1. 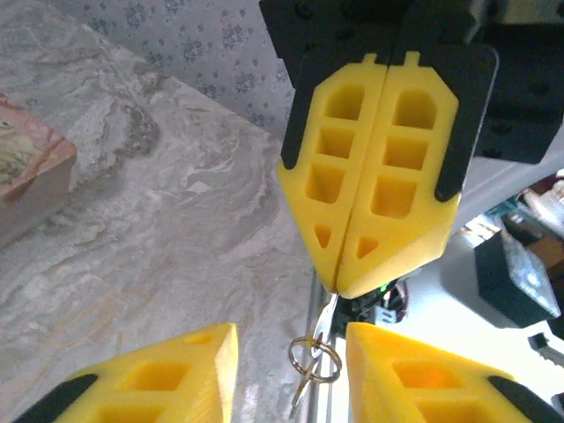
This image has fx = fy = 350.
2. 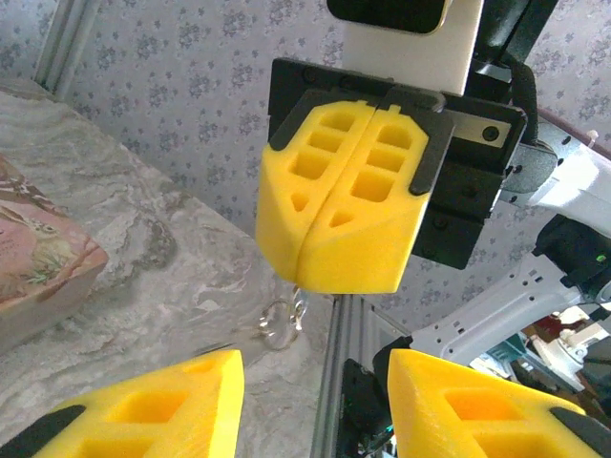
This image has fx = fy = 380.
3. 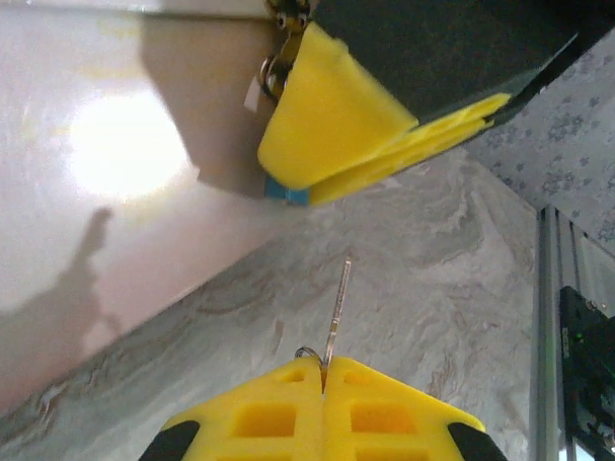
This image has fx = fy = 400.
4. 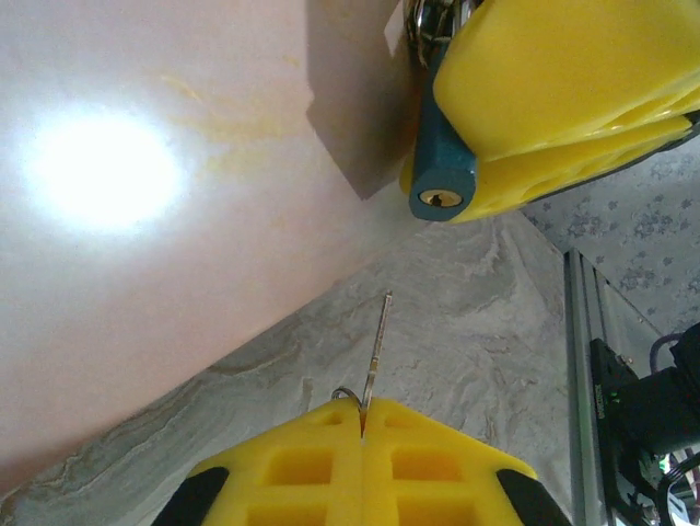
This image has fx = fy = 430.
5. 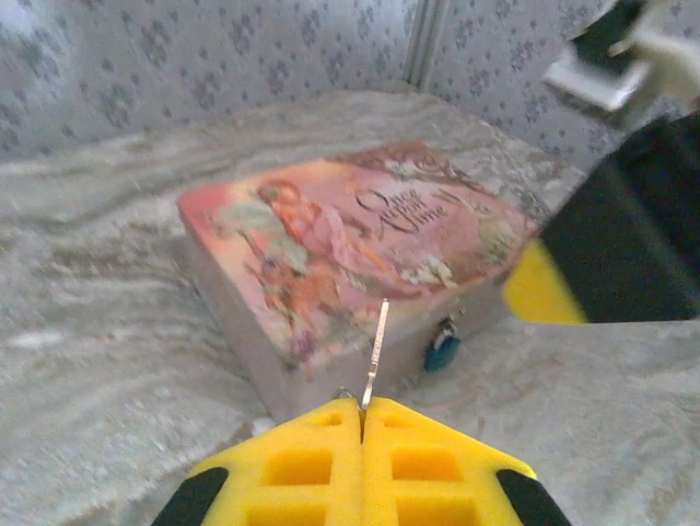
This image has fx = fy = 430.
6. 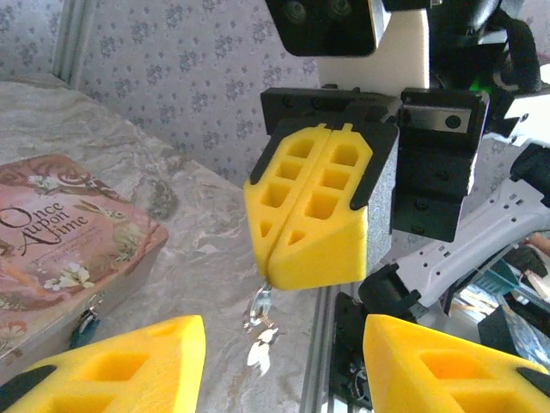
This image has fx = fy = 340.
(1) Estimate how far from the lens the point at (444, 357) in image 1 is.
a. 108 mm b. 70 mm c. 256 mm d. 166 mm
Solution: b
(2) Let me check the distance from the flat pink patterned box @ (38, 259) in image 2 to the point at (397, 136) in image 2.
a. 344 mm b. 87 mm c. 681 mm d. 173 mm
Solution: a
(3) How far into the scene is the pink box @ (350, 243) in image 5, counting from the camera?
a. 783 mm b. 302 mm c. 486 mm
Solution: b
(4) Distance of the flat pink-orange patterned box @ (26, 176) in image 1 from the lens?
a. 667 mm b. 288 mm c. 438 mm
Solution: b
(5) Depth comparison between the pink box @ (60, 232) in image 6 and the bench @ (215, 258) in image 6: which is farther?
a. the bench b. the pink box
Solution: a
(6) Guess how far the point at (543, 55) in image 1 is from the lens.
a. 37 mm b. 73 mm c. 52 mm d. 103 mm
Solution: d
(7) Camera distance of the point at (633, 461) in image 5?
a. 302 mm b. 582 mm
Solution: a
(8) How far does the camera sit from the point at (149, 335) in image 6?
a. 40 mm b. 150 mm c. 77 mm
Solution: c
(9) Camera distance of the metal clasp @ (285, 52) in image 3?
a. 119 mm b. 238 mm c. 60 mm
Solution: a
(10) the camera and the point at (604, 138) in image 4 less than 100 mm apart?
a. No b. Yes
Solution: b
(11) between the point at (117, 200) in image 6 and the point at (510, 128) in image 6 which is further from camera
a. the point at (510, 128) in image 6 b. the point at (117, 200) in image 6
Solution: b
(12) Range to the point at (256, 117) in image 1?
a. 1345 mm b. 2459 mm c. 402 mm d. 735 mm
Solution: d
